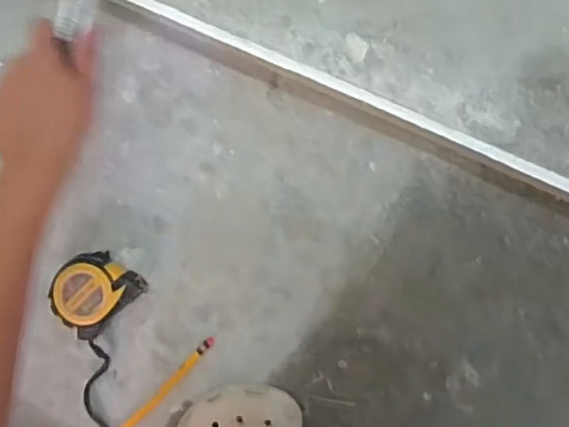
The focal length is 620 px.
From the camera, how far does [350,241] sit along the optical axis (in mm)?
599

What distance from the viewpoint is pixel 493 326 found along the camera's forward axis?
599mm

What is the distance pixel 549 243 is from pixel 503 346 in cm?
10.0

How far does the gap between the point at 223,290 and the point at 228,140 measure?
144 millimetres

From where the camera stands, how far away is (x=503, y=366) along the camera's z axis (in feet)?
1.978

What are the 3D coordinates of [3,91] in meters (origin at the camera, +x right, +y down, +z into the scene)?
(-0.215, -0.093, 0.449)

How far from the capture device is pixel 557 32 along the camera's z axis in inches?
22.94

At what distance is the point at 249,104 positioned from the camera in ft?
1.933

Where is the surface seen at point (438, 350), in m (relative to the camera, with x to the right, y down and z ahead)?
(0.136, 0.125, 0.602)

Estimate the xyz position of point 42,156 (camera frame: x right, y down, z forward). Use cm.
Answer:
(-18.1, -4.2, 44.3)

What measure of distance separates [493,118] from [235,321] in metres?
0.300

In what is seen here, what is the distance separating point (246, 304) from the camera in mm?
604

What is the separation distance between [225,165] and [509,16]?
28.4 cm

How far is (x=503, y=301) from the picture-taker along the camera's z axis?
0.597 m

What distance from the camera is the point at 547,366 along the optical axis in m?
0.603

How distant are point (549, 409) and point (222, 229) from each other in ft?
1.095

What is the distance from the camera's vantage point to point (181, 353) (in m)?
0.606

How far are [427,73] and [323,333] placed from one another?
25.8 centimetres
